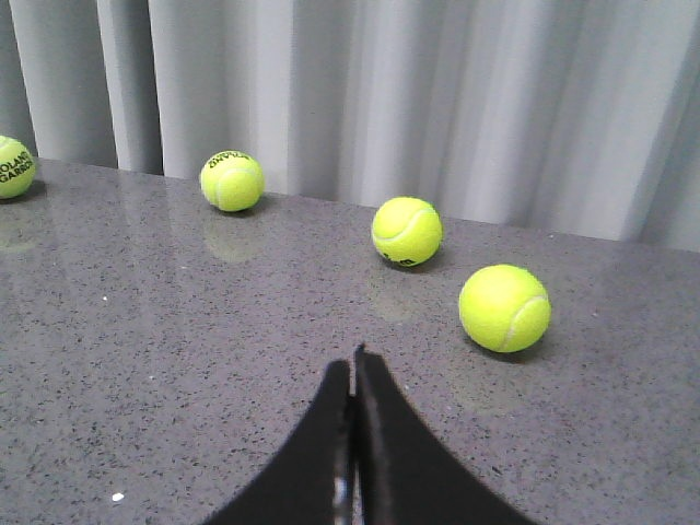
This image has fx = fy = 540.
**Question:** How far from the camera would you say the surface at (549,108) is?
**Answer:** 0.590 meters

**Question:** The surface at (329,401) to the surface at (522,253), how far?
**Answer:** 0.521 meters

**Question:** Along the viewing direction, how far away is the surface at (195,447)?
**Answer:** 0.321 meters

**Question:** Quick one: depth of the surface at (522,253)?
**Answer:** 0.577 meters

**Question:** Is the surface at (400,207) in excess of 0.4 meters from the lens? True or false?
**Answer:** true

